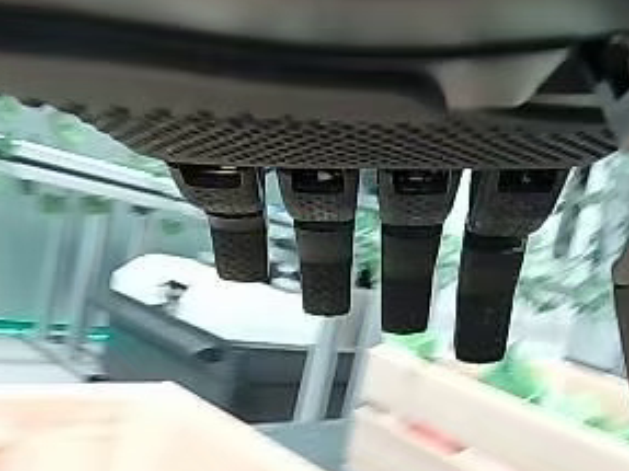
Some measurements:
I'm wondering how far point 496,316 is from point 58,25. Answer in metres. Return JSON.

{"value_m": 0.141}

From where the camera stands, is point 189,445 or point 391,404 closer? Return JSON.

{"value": "point 189,445"}

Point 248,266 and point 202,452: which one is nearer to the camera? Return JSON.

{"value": "point 248,266"}

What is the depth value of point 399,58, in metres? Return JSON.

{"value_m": 0.061}

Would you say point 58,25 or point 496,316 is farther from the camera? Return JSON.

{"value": "point 496,316"}

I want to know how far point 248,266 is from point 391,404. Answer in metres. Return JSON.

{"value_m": 0.507}

